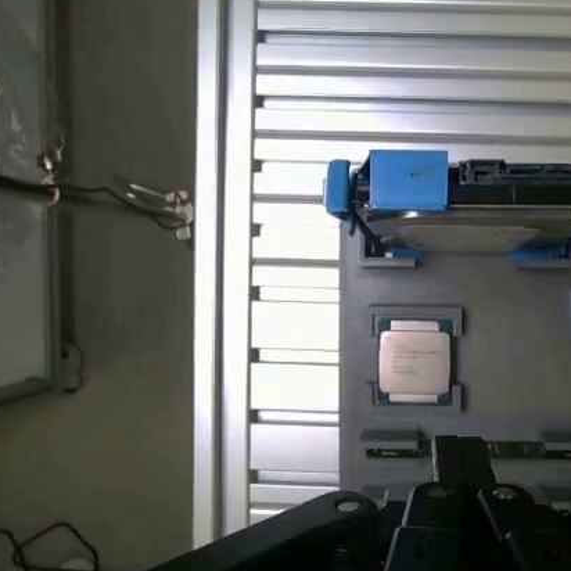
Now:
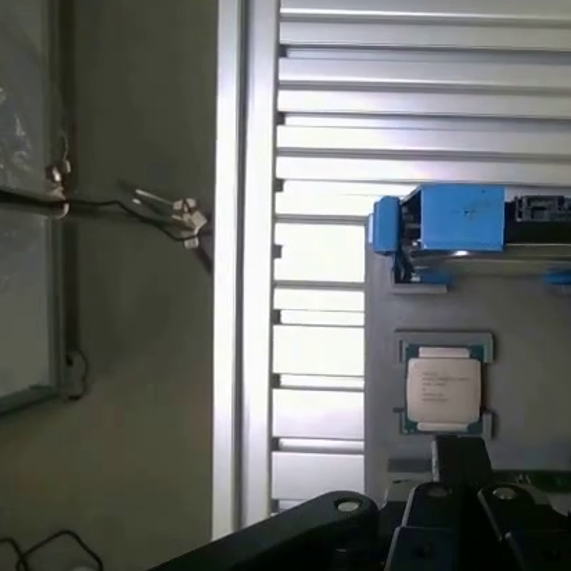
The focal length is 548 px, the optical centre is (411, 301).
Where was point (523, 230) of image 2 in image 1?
[466, 193]
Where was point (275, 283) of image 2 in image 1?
[253, 261]
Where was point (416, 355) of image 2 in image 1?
[388, 328]
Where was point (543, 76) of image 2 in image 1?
[512, 61]
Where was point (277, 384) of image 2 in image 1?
[256, 358]
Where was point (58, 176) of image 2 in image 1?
[50, 165]
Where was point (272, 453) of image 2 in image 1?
[250, 425]
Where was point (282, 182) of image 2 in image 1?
[260, 163]
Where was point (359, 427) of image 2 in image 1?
[334, 399]
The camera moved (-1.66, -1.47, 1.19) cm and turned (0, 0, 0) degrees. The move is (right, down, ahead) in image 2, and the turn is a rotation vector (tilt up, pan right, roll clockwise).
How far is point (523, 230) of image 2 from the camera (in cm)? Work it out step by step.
Match in image 1: (466, 193)
Lens distortion: small
Corrected for the turn = (466, 193) rotated by (0, 0, 0) degrees = (466, 193)
Parallax in x = 466 - 523 = -57 px
Pixels from centre = 466 - 411 = 55 px
Depth = (focal length * move right - pixels from centre * move ahead) / parallax = (548 * (-1.66) - 55 * 1.19) / (-57) = (-909.68 - 65.45) / (-57) = -975.13 / (-57) = 17.1 cm
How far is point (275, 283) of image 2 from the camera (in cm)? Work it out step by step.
Match in image 1: (253, 261)
Lens distortion: small
Corrected for the turn = (253, 261) rotated by (0, 0, 0) degrees = (253, 261)
Parallax in x = 253 - 275 = -22 px
Pixels from centre = 253 - 411 = -158 px
Depth = (focal length * move right - pixels from centre * move ahead) / parallax = (548 * (-1.66) - (-158) * 1.19) / (-22) = (-909.68 - (-188.02)) / (-22) = -721.66 / (-22) = 32.8 cm
